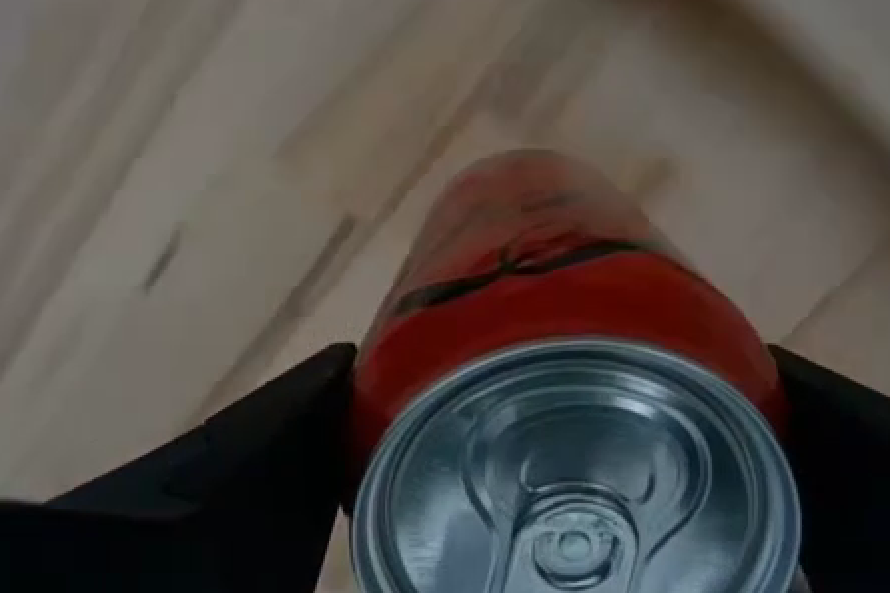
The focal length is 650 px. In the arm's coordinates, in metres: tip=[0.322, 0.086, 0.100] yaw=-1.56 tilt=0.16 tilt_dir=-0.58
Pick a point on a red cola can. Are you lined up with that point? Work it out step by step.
Red cola can: at (575, 494)
Spot straight below the gripper: (553, 380)
Offset right in the picture ≈ -0.004 m
Offset up in the picture ≈ 0.000 m
Picture right, in the arm's axes = (cos(yaw), sin(yaw)) = (cos(-1.56), sin(-1.56)) = (0.011, -1.000)
Picture up, in the arm's axes = (-sin(yaw), cos(yaw)) = (1.000, 0.011)
Move = offset right × picture right + offset up × picture up = -0.004 × (0.011, -1.000) + 0.000 × (1.000, 0.011) = (0.000, 0.004) m
New position = tip + move = (0.322, 0.086) + (0.000, 0.004) = (0.322, 0.090) m
Distance to move = √(0.000² + 0.004²) = 0.004 m
Lined up (within 0.02 m)? 0.004 < 0.02, so yes
